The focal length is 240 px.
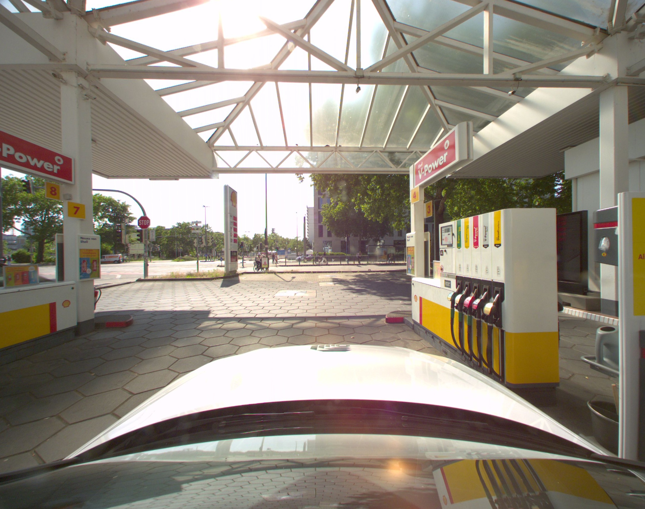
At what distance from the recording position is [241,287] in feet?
36.4

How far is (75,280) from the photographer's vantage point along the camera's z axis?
4.61m

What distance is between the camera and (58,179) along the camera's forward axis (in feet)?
13.9

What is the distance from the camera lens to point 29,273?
12.8 ft

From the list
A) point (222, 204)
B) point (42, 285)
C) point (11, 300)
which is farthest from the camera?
point (222, 204)

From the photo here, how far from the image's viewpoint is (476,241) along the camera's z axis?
275 cm

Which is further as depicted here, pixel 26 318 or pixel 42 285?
pixel 42 285

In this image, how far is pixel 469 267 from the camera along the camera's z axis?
2.88 meters

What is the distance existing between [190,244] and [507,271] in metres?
87.5

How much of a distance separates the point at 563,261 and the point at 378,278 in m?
8.67

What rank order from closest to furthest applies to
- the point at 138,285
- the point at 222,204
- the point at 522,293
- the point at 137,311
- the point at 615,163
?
the point at 522,293 < the point at 615,163 < the point at 137,311 < the point at 138,285 < the point at 222,204

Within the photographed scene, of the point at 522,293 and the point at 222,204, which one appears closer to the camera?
the point at 522,293

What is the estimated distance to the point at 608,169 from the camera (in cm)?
517

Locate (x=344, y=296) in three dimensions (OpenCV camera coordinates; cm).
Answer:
(63, 154, 865)

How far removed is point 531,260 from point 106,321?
291 inches

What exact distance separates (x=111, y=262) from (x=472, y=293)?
62.7m

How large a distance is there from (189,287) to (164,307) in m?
4.54

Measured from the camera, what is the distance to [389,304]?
716cm

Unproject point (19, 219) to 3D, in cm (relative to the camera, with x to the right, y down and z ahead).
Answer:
(-5722, -615, 4494)

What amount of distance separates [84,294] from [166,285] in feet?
26.7

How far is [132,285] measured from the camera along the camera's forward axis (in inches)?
483

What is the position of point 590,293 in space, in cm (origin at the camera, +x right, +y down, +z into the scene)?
(661, 101, 606)

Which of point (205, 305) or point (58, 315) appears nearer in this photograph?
point (58, 315)
